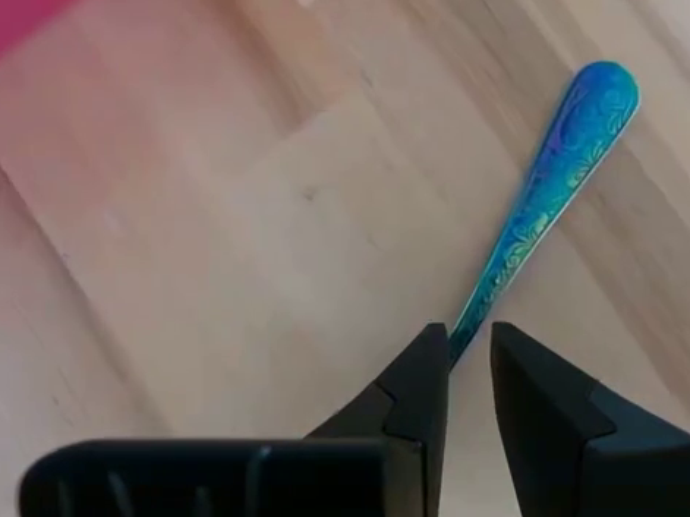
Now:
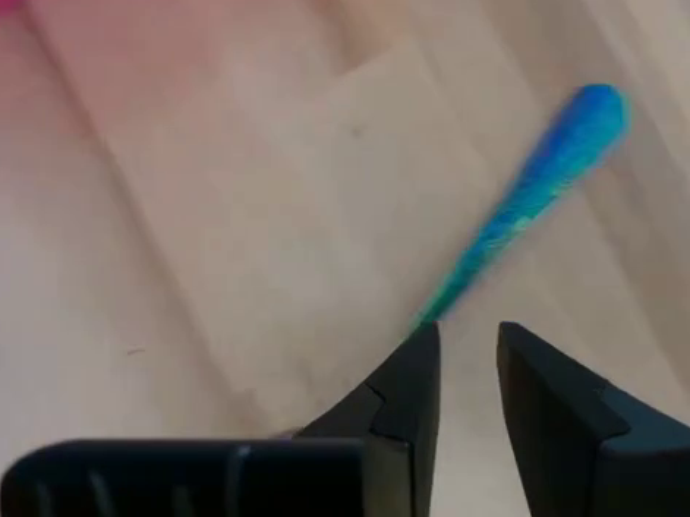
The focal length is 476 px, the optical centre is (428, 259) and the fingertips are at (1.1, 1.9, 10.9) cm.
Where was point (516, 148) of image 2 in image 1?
[486, 191]
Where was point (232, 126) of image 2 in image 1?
[178, 203]
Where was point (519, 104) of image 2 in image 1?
[482, 142]
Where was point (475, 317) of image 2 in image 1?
[472, 378]
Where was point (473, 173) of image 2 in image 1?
[445, 224]
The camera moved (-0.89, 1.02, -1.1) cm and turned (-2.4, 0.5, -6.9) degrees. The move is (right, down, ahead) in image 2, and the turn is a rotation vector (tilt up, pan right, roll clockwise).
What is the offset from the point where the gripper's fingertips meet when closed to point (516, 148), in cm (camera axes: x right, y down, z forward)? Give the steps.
Same point in image 1: (486, 191)
Lens distortion: small
Without the rotation = (486, 191) rotated by (2.4, -0.5, 6.9) degrees = (491, 178)
Shift in y = 178 - 148 = 30 px
Pixels from centre = 178 - 259 = -81 px
Depth = (focal length * move down - pixels from centre * move ahead) / shift = (476 * 1.02 - (-81) * (-1.1)) / 30 = (485.52 - 89.1) / 30 = 396.42 / 30 = 13.2 cm
Right of the camera = (x - centre x) * depth / focal length = (516 - 428) * 13.2 / 476 = 2.4 cm
Down from the camera = (y - centre y) * depth / focal length = (148 - 259) * 13.2 / 476 = -3.1 cm
From the fingertips = (right, down, depth) - fingertips = (2.4, -3.1, 13.2) - (1.1, 1.9, 10.9) = (1.3, -5.0, 2.3) cm
Would closing now pinch that exact spot? no
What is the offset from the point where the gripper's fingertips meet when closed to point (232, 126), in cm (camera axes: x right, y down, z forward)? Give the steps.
Same point in image 1: (178, 203)
Lens distortion: small
Without the rotation = (178, 203) rotated by (2.4, -0.5, 6.9) degrees = (181, 152)
Shift in x = 181 - 232 = -51 px
Pixels from centre = 181 - 428 = -247 px
Depth = (focal length * move right - pixels from centre * move ahead) / shift = (476 * (-0.89) - (-247) * (-1.1)) / (-51) = (-423.64 - 271.7) / (-51) = -695.34 / (-51) = 13.6 cm
Right of the camera = (x - centre x) * depth / focal length = (232 - 428) * 13.6 / 476 = -5.6 cm
Down from the camera = (y - centre y) * depth / focal length = (126 - 259) * 13.6 / 476 = -3.8 cm
From the fingertips = (right, down, depth) - fingertips = (-5.6, -3.8, 13.6) - (1.1, 1.9, 10.9) = (-6.7, -5.7, 2.7) cm
Would closing now pinch that exact spot? no
